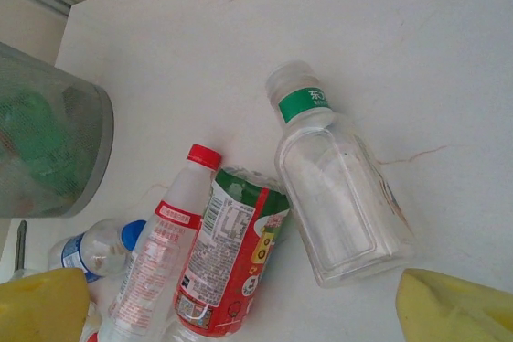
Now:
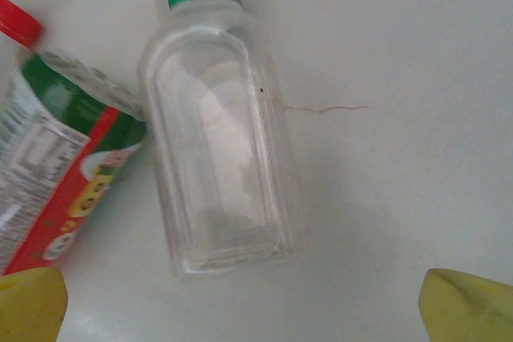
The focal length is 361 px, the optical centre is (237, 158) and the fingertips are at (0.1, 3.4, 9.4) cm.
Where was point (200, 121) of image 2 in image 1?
[316, 184]
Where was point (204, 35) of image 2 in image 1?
[308, 132]
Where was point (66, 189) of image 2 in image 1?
[247, 243]
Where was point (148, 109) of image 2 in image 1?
[284, 183]
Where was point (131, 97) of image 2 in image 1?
[276, 182]
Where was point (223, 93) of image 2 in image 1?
[327, 165]
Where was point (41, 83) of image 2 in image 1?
[226, 183]
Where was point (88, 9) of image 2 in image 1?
[244, 138]
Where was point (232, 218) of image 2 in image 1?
[348, 242]
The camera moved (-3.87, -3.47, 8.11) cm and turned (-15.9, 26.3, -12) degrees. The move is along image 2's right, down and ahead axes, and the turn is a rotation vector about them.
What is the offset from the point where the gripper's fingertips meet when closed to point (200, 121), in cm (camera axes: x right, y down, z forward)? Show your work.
In image 1: (316, 184)
Lens distortion: small
Corrected for the turn = (316, 184) rotated by (15.9, -26.3, 12) degrees = (151, 80)
Shift in x = 151 - 200 = -49 px
Pixels from centre = 151 - 237 = -86 px
Depth = (focal length * move right - pixels from centre * move ahead) / shift = (361 * (-3.87) - (-86) * 8.11) / (-49) = (-1397.07 - (-697.46)) / (-49) = -699.61 / (-49) = 14.3 cm
Right of the camera = (x - centre x) * depth / focal length = (200 - 237) * 14.3 / 361 = -1.5 cm
Down from the camera = (y - centre y) * depth / focal length = (121 - 158) * 14.3 / 361 = -1.5 cm
Offset = (right, down, depth) - fingertips = (-1.5, -1.5, 14.3) - (0.1, 3.4, 9.4) = (-1.6, -4.9, 4.9) cm
Between the fingers? no
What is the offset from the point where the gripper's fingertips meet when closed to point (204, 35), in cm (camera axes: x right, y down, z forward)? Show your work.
In image 1: (308, 132)
Lens distortion: small
Corrected for the turn = (308, 132) rotated by (15.9, -26.3, 12) degrees = (154, 23)
Shift in x = 154 - 204 = -50 px
Pixels from centre = 154 - 237 = -83 px
Depth = (focal length * move right - pixels from centre * move ahead) / shift = (361 * (-3.87) - (-83) * 8.11) / (-50) = (-1397.07 - (-673.13)) / (-50) = -723.94 / (-50) = 14.5 cm
Right of the camera = (x - centre x) * depth / focal length = (204 - 237) * 14.5 / 361 = -1.3 cm
Down from the camera = (y - centre y) * depth / focal length = (35 - 158) * 14.5 / 361 = -4.9 cm
Offset = (right, down, depth) - fingertips = (-1.3, -4.9, 14.5) - (0.1, 3.4, 9.4) = (-1.4, -8.3, 5.1) cm
Between the fingers? no
